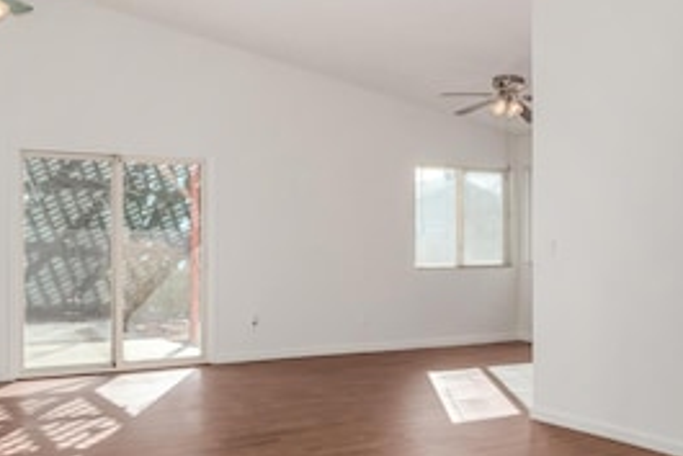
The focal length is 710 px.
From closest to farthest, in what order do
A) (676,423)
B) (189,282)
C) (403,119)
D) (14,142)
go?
(676,423)
(14,142)
(189,282)
(403,119)

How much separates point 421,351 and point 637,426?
3.68 m

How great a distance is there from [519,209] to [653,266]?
4983 mm

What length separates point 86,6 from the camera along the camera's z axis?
6.32 m

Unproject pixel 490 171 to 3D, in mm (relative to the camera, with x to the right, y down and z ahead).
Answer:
(1794, -703, 9193)

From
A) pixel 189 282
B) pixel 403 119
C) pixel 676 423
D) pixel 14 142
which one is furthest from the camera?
pixel 403 119

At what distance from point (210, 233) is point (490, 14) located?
3232 mm

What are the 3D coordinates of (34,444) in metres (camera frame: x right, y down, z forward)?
(-1.84, 1.29, 4.05)

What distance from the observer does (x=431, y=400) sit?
219 inches

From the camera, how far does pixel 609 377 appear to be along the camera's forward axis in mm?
4581

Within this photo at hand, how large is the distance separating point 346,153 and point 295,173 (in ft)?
2.32

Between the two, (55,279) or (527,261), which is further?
(527,261)

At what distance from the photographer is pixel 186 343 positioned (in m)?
6.95

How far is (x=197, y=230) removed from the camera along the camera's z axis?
22.9 ft

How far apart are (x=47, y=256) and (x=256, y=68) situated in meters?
2.85

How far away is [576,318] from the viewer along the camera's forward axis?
4767mm

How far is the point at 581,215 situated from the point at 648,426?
1.32 metres

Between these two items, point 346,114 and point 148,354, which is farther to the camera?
point 346,114

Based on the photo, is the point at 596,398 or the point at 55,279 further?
the point at 55,279

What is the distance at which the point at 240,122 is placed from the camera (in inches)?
284

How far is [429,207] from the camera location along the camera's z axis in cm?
867

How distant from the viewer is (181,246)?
6.93 meters

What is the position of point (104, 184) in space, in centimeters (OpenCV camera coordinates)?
(-224, -41, 644)
